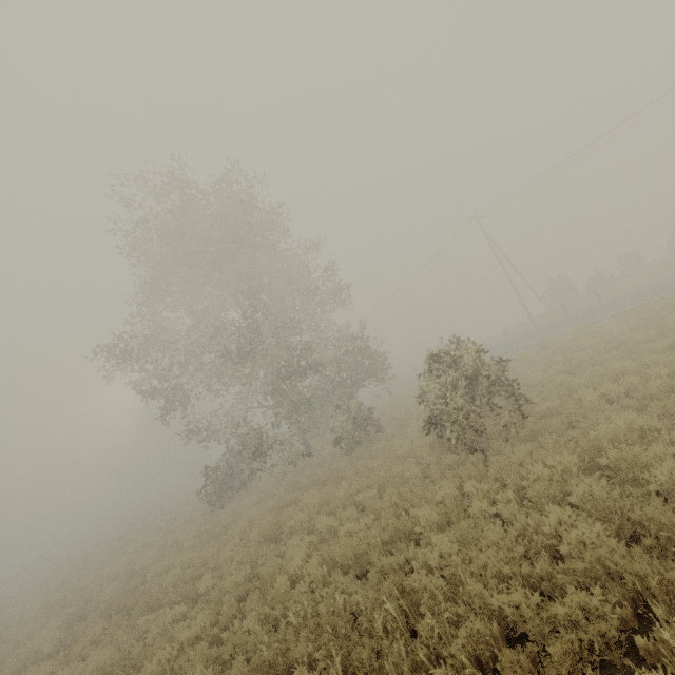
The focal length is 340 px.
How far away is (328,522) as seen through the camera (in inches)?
362

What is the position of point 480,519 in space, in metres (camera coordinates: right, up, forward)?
(2.73, -3.47, 6.44)

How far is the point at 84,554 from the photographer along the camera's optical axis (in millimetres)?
29609

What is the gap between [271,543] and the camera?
10609mm

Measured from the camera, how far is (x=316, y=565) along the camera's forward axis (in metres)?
7.19

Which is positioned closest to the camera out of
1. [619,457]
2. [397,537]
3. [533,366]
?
[619,457]

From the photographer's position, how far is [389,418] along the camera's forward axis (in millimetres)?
20531

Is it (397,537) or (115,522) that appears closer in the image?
(397,537)

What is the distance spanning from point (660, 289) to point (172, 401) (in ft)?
89.4

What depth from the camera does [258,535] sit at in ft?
36.7

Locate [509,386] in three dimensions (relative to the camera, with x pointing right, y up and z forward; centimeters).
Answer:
(522, -148, 1021)

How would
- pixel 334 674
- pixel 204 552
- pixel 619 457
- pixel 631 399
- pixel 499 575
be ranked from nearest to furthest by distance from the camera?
pixel 334 674
pixel 499 575
pixel 619 457
pixel 631 399
pixel 204 552

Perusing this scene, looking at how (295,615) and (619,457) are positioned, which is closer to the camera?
(619,457)

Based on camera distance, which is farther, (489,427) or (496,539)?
(489,427)

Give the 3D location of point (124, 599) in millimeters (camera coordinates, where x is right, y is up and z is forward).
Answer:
(-7109, -8767, 11289)

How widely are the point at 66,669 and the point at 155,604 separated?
213 centimetres

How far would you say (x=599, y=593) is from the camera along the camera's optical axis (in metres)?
3.76

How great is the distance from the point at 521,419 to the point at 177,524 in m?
20.3

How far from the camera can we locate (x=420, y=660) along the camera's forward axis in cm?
430
